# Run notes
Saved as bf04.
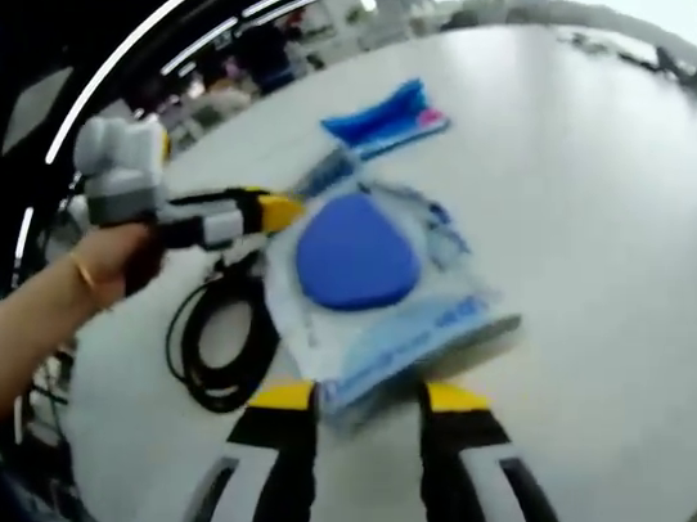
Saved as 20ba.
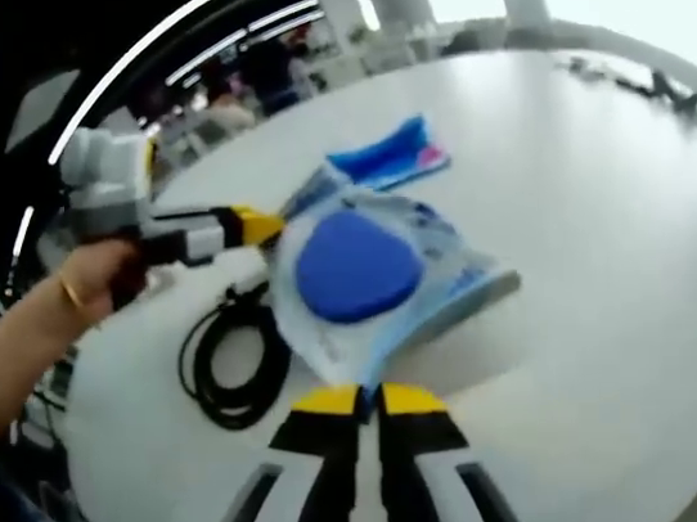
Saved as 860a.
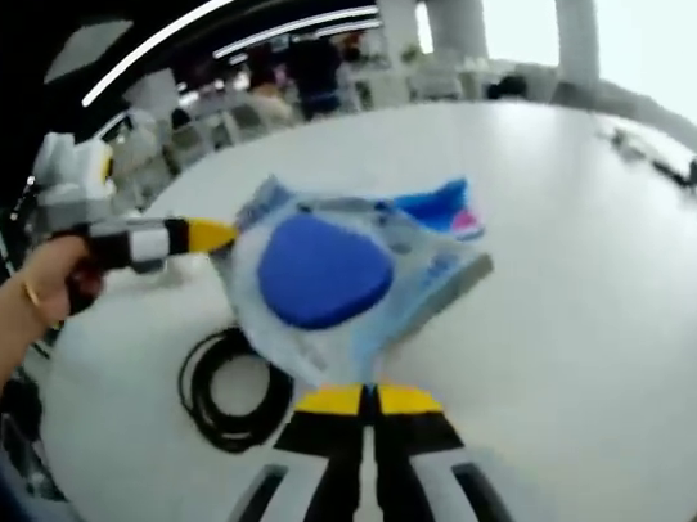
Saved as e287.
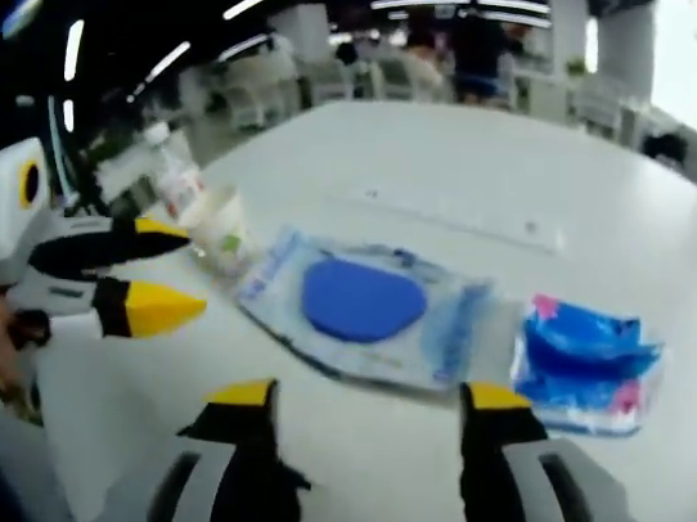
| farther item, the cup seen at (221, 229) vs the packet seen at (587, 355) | the cup |
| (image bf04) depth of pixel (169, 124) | 97.3 inches |
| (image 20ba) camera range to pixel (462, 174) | 10.2 inches |
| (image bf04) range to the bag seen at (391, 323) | 5.3 inches |
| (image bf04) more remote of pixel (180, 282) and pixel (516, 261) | pixel (180, 282) |
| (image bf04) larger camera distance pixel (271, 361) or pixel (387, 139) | pixel (387, 139) |
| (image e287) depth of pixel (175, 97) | 138.2 inches |
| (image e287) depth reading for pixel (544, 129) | 19.6 inches |
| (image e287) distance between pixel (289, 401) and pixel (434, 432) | 4.0 inches |
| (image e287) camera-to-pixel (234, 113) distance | 99.6 inches |
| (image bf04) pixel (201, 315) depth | 8.2 inches |
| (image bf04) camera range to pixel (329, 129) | 10.7 inches |
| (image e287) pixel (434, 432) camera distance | 5.6 inches |
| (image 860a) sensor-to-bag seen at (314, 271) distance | 6.7 inches |
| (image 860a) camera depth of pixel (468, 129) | 22.2 inches |
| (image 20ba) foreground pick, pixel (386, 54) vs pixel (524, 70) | pixel (524, 70) |
